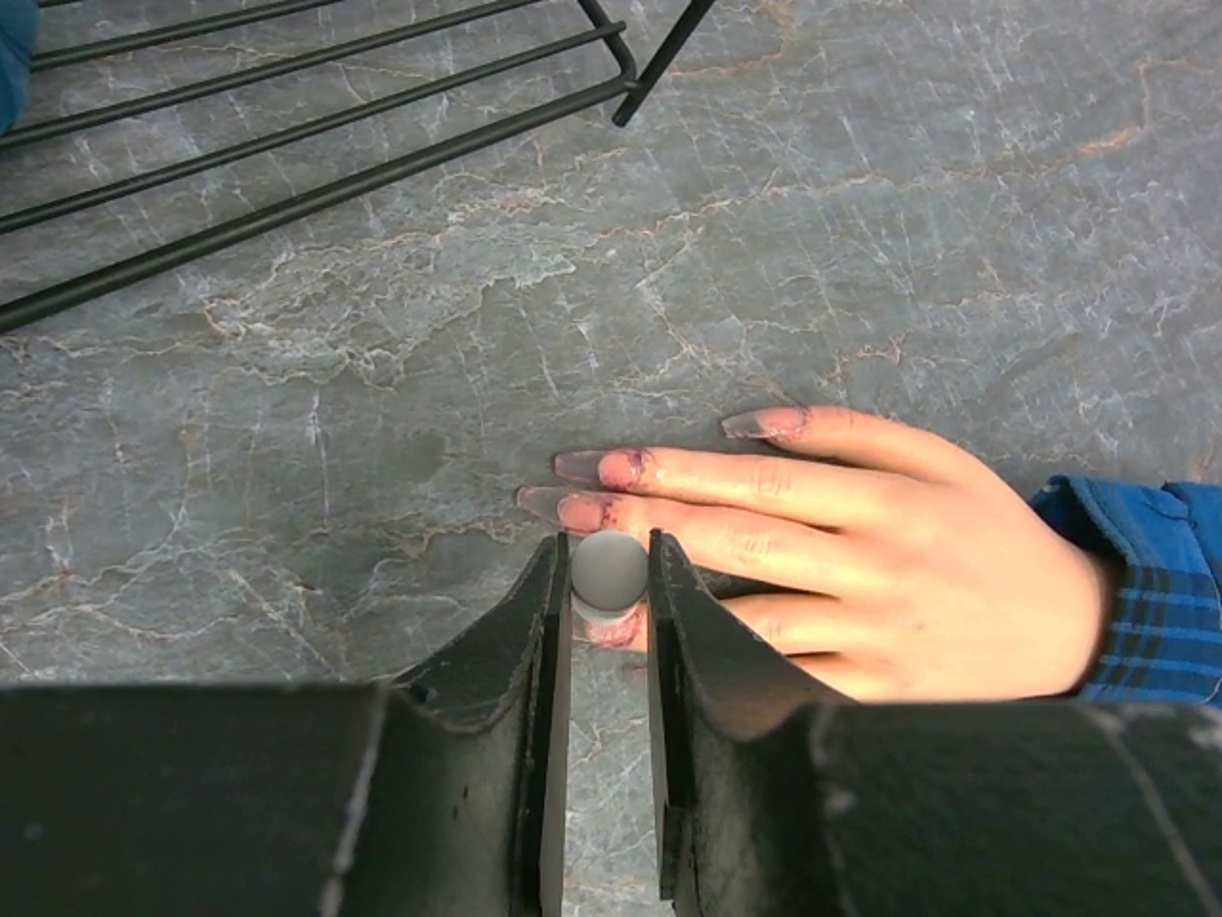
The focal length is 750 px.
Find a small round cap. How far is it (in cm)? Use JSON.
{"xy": [608, 568], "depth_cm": 13.8}
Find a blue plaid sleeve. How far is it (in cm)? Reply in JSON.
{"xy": [1159, 654], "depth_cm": 22.8}
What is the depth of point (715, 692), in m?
0.08
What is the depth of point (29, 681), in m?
0.14
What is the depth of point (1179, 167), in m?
0.41
